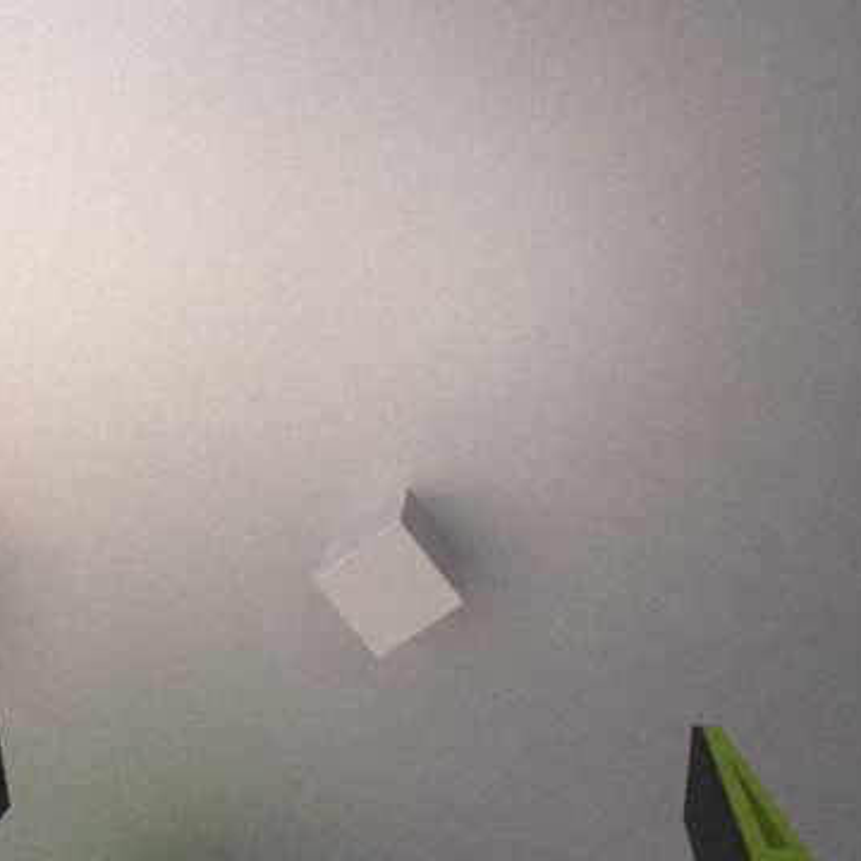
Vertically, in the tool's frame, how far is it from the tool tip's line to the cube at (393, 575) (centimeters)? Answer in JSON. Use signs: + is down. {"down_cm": -0.3}
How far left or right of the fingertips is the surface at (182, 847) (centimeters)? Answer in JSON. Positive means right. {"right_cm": -6.0}
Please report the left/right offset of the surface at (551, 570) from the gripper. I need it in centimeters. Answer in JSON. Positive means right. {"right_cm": 3.6}
